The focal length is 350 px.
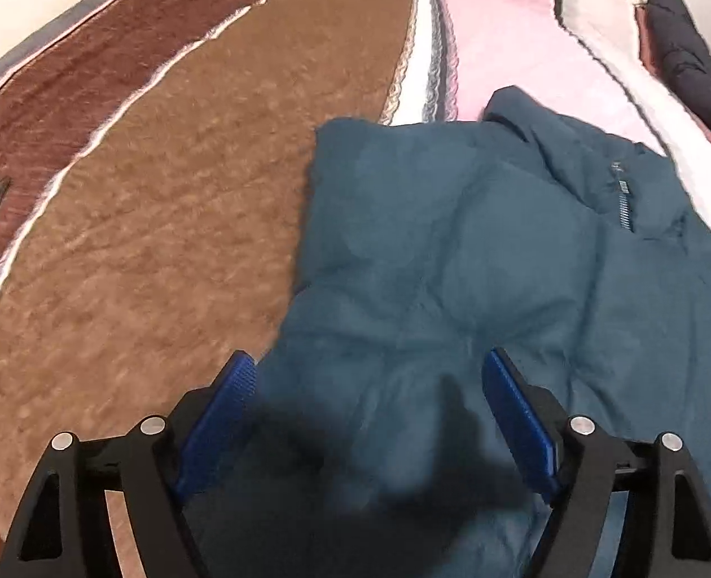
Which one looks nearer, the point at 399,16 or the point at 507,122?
the point at 507,122

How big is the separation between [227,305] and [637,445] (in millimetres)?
193

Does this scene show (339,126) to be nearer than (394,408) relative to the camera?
No

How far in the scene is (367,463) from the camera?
12.9 cm

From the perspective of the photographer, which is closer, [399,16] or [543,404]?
[543,404]

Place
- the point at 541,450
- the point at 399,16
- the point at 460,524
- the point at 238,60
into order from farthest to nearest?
the point at 399,16 → the point at 238,60 → the point at 460,524 → the point at 541,450

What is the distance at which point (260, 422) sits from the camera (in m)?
0.138

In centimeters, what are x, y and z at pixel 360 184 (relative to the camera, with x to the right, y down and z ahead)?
(0.2, -5.4, 17.5)

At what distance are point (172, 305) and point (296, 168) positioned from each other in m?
0.129

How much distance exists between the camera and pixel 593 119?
0.328 meters

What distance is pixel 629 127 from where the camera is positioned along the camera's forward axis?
13.42 inches

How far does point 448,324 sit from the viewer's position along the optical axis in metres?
0.154

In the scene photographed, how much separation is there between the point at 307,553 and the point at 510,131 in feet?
1.007

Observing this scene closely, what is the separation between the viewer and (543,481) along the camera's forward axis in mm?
63

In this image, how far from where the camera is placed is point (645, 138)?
336mm

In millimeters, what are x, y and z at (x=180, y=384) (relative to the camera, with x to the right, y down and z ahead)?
(-92, 51, 164)

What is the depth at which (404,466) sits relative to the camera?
0.128 m

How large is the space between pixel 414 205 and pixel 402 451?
117mm

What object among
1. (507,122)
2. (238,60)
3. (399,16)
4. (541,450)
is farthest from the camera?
(399,16)

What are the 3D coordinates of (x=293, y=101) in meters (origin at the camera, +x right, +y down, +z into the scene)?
(-0.057, -0.169, 0.281)

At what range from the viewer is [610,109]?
357 mm

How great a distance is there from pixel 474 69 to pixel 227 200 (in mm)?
331

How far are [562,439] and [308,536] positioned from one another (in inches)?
4.27
